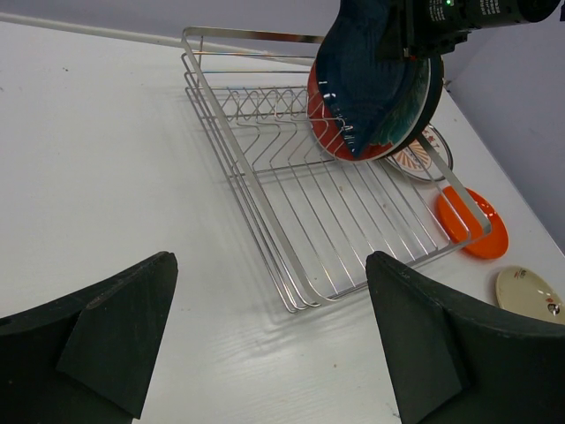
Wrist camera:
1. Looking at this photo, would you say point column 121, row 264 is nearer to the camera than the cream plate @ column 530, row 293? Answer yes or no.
yes
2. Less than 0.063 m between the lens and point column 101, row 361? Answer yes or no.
no
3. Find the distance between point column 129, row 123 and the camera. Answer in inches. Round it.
about 19 in
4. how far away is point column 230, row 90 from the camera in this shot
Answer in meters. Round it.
about 0.58 m
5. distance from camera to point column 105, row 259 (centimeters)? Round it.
about 36 cm
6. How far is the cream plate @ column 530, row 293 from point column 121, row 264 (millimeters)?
about 633 mm
